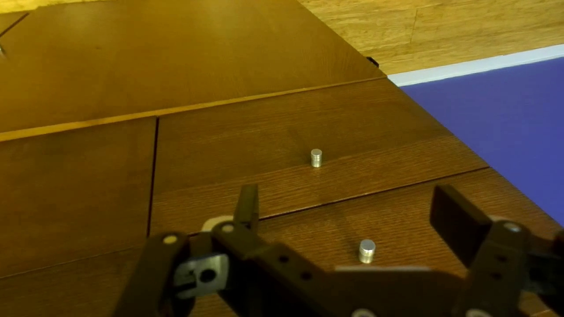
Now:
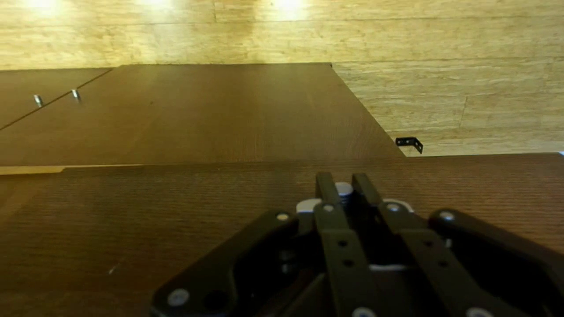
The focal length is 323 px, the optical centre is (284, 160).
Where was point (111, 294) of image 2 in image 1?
hidden
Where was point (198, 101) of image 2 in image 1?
[152, 41]
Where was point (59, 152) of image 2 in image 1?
[13, 117]
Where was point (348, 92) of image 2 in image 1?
[311, 15]
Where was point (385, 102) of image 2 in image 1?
[340, 23]
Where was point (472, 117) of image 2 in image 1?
[422, 30]
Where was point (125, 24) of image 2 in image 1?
out of view
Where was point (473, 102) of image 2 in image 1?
[423, 15]
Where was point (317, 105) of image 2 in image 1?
[283, 31]
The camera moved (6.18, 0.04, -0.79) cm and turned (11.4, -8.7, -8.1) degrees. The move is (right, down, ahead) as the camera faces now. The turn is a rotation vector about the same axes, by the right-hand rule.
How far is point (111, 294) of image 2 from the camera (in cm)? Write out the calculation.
Match in image 1: hidden, so can't triangulate
Depth by eye ≈ 28.4 cm
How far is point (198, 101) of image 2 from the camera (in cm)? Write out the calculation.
Match in image 1: (152, 41)
Lens distortion: small
Without the rotation = (152, 41) rotated by (-11.4, 8.7, 8.1) degrees = (223, 101)
Disparity in x = 223 − 198 = 25 px
Pixels from centre = 223 − 284 = -61 px
Depth = (focal length × move right − pixels from centre × move ahead) ÷ disparity = (323 × 6.18 − (-61) × (-0.79)) ÷ 25 = (1996.14 − 48.19) ÷ 25 = 1947.95 ÷ 25 = 77.9 cm
